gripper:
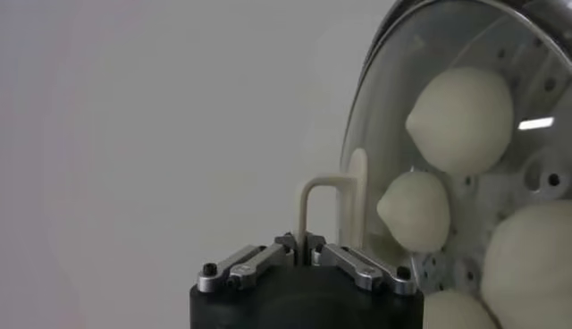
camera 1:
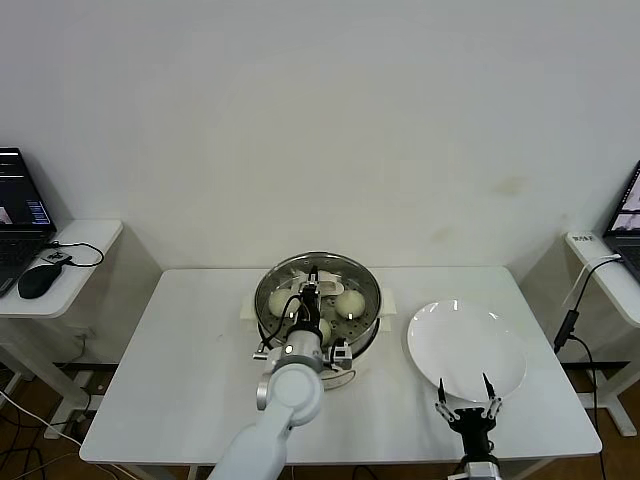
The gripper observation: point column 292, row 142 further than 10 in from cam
Yes.
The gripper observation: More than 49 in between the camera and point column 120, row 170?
No.
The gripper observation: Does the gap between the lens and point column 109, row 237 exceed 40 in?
No.
